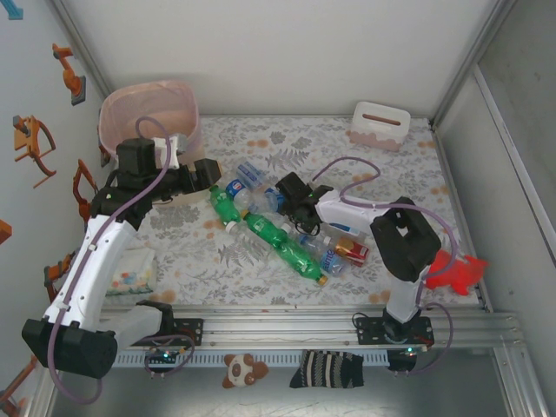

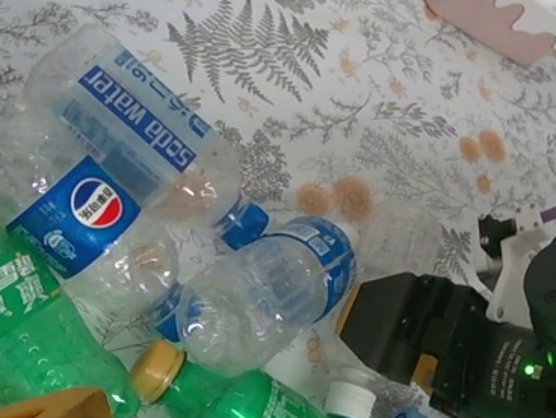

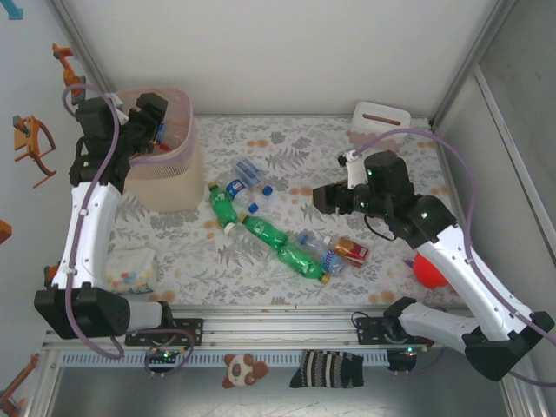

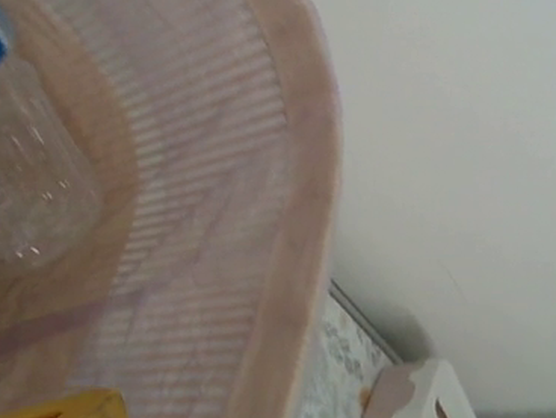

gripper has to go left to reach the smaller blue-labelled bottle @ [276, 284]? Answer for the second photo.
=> Yes
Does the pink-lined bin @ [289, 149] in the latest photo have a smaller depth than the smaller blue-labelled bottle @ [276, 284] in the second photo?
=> Yes
